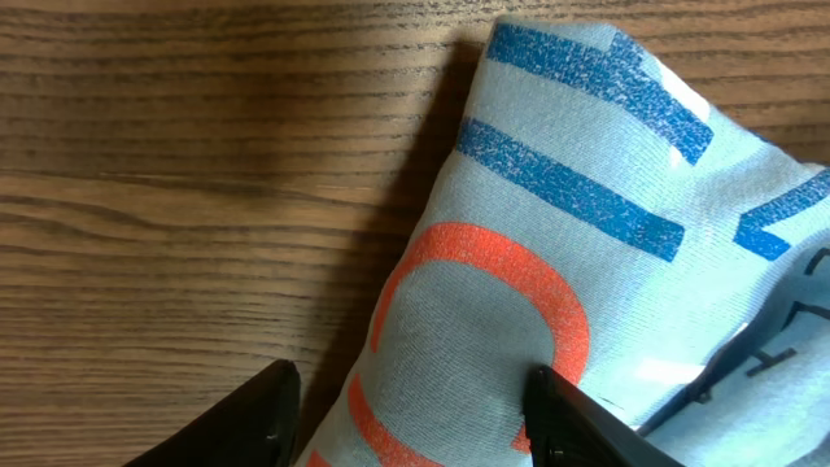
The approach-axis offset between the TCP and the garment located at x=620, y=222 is 1.7 centimeters.
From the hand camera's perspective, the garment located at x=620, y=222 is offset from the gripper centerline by 3.2 centimeters up.
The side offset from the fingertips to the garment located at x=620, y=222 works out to 4.8 centimeters to the right.
